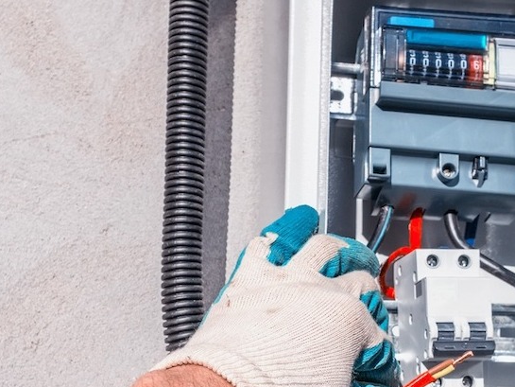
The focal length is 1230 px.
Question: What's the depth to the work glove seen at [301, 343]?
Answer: 597mm

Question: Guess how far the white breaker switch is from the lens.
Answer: 674mm

